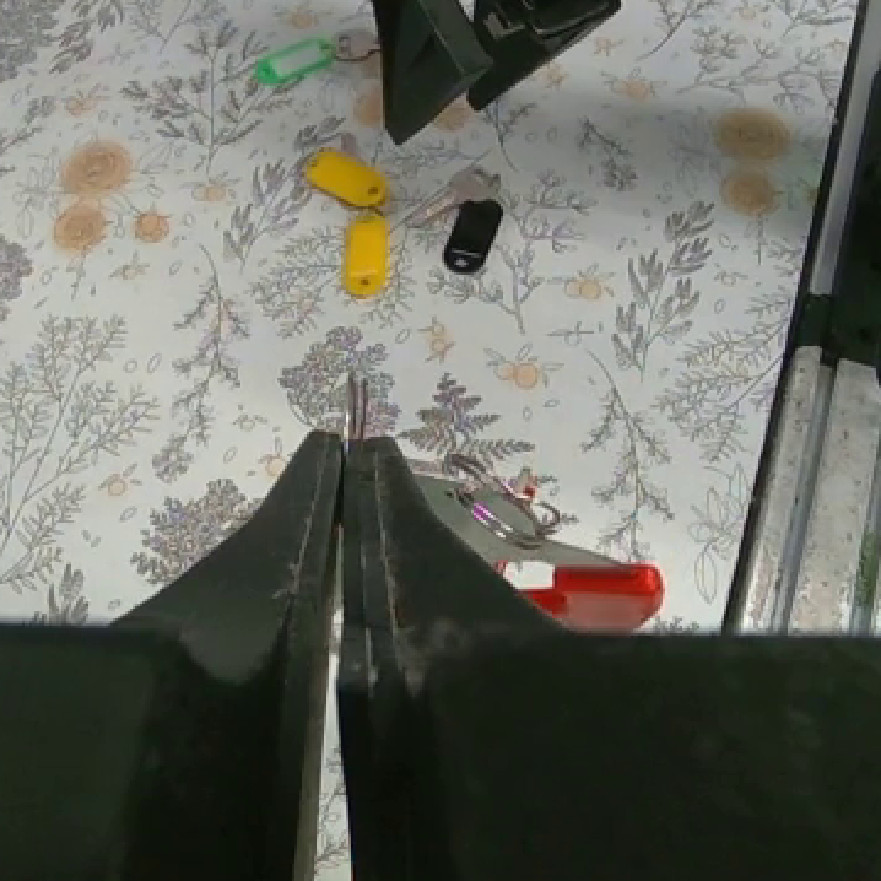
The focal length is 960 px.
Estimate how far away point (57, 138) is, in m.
0.54
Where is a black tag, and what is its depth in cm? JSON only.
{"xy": [479, 219], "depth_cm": 48.6}
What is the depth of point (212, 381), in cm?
45.2
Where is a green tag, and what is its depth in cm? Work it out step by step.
Pixel: (310, 55)
Opposite edges: (256, 78), (335, 45)
Apparent span = √((335 - 256)² + (78 - 45)²) = 86 px
Actual span ≈ 5.2 cm
Depth = focal length · actual span / apparent span = 960 · 5.2 / 86 = 58.0 cm
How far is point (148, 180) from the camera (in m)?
0.52
